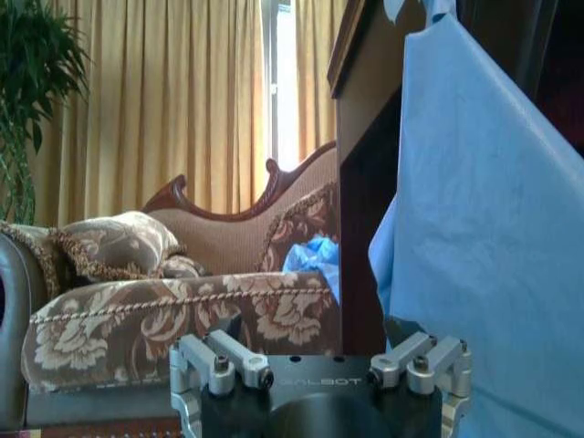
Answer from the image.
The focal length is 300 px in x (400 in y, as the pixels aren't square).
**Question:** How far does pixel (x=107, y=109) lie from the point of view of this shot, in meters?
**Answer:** about 2.42 m

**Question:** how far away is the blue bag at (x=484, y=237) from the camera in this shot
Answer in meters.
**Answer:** about 0.18 m

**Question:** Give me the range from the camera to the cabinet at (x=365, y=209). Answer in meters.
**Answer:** about 0.57 m

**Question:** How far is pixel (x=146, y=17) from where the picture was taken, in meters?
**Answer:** about 2.47 m

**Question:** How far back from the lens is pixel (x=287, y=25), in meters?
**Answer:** about 2.64 m

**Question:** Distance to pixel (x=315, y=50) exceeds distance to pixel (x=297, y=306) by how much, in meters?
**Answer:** about 1.68 m

